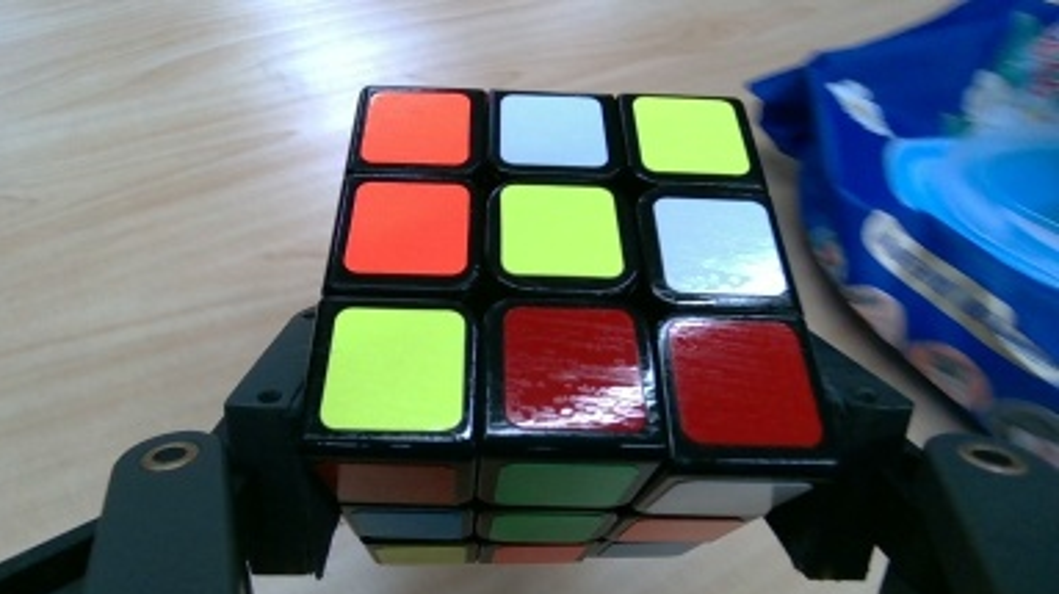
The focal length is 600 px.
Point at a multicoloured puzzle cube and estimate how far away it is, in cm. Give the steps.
Pixel: (565, 393)
Edges: (319, 326), (803, 326)
Span in the image = 803 − 319 = 484 px
True span ≈ 5.9 cm
Distance from the camera = focal length × true span ÷ span in the image = 600 × 5.9 ÷ 484 = 7.3 cm
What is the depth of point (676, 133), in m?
0.088
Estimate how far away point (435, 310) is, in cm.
7.4
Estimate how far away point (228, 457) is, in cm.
7.1
